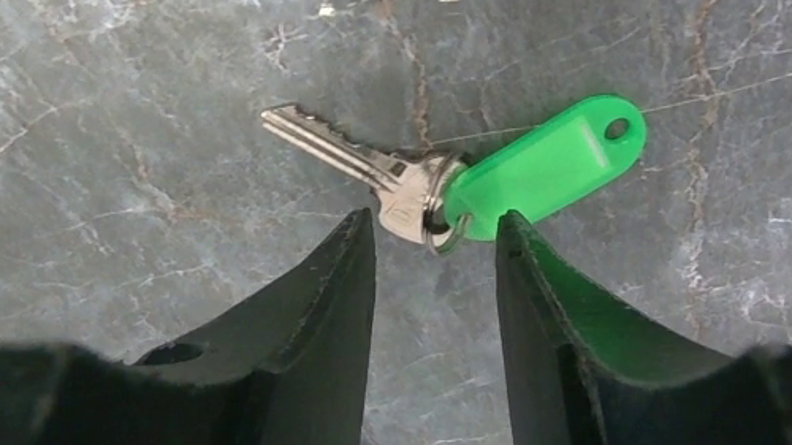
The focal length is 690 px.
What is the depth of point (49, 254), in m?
0.152
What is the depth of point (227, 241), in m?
0.156
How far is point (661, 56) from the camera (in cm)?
14.3
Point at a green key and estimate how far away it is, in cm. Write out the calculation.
Location: (575, 152)
Edge pixels: (454, 226), (640, 114)
Size in the image = sqrt((640 - 454)**2 + (226 - 114)**2) = 217 px
True size ~ 4.8 cm
Distance = focal length * true size / size in the image = 690 * 4.8 / 217 = 15.3 cm
